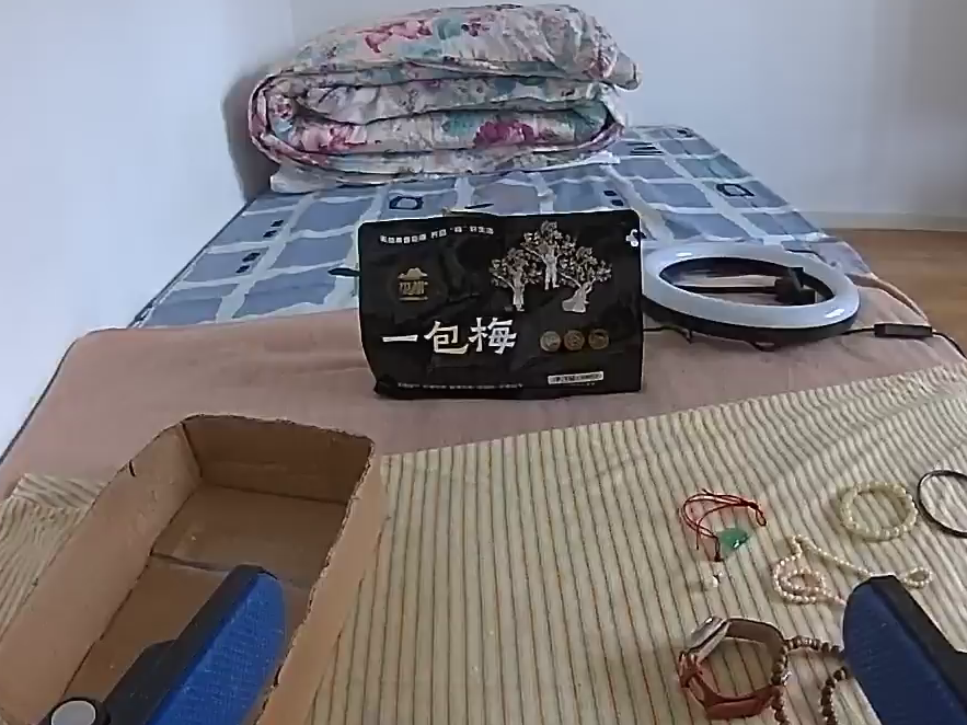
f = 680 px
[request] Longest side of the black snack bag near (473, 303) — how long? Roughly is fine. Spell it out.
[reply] Twenty-three centimetres
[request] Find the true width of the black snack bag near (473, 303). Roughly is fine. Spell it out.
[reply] Fifteen centimetres
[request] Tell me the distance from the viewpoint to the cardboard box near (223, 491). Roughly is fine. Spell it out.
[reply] Forty-six centimetres
